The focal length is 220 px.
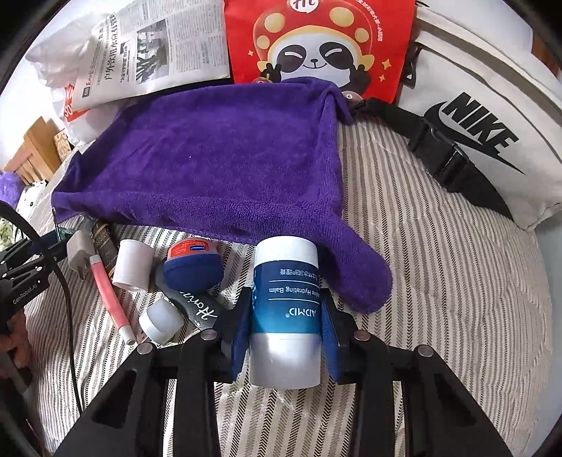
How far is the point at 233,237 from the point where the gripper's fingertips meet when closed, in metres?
0.054

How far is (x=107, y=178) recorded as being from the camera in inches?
7.76

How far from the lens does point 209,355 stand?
65 mm

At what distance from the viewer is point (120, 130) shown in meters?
0.234

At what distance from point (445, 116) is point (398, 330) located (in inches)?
9.42

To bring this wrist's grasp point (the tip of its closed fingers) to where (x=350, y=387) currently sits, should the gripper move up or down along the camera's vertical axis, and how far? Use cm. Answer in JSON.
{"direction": "down", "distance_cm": 4.8}

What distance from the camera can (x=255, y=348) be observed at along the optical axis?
3.40 inches

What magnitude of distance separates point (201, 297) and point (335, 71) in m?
0.281

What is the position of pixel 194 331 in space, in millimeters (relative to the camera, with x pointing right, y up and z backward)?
(-57, -58, -119)

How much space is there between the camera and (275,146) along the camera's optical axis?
0.199 m

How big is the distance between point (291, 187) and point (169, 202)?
0.093m

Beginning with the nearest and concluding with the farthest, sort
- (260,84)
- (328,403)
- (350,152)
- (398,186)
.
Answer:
(328,403) → (398,186) → (350,152) → (260,84)

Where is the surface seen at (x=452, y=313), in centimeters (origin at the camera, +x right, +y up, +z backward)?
(12.2, -5.4, -11.6)

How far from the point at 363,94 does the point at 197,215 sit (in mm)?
254

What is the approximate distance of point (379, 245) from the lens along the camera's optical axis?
147mm

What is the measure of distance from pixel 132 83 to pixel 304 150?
299mm

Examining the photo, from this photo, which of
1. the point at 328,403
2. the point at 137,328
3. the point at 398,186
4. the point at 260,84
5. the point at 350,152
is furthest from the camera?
the point at 260,84

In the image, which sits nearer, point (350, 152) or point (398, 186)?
point (398, 186)

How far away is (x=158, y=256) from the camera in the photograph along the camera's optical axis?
0.477ft

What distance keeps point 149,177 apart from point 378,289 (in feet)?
0.746

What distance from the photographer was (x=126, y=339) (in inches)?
4.12

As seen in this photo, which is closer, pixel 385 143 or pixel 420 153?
pixel 420 153

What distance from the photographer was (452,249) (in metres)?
0.143

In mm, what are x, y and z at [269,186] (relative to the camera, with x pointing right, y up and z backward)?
(-13, 43, -171)

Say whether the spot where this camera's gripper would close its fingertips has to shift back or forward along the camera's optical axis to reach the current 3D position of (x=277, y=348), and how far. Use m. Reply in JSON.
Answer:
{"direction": "back", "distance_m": 0.047}

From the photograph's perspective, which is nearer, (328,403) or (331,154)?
(328,403)

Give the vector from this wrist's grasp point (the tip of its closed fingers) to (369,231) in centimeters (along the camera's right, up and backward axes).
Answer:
(6.1, 4.3, -2.4)
